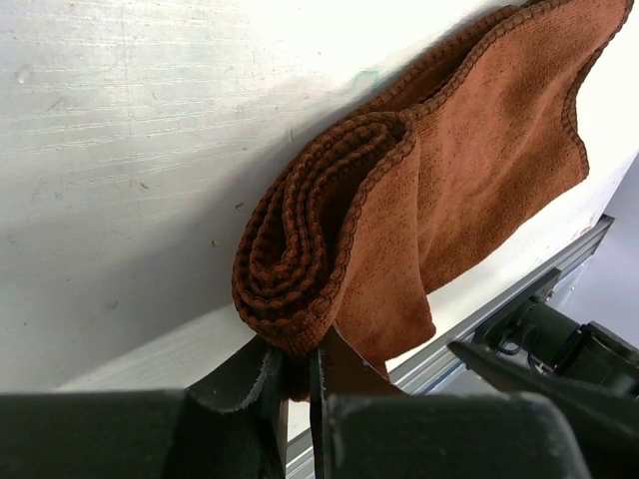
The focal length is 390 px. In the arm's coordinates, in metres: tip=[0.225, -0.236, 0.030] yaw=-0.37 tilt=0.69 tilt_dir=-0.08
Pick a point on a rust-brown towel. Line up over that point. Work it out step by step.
Rust-brown towel: at (402, 195)
Spot straight below the gripper: (275, 278)
Gap right in the picture: about 0.038 m
Gap up in the picture: about 0.040 m
Picture right, in the arm's axes = (cos(yaw), sin(yaw)) = (cos(-0.37), sin(-0.37)) = (0.932, -0.362)
Picture up, in the arm's axes = (-sin(yaw), cos(yaw)) = (0.362, 0.932)
Move = gap right * picture right + gap up * picture up = 0.038 * (0.932, -0.362) + 0.040 * (0.362, 0.932) = (0.050, 0.024) m
Goal = tip + move = (0.225, -0.236) + (0.050, 0.024) = (0.275, -0.212) m
Distance to move = sqrt(0.050^2 + 0.024^2) = 0.055 m
Lined up to begin with (within 0.02 m)? 0.055 >= 0.02, so no
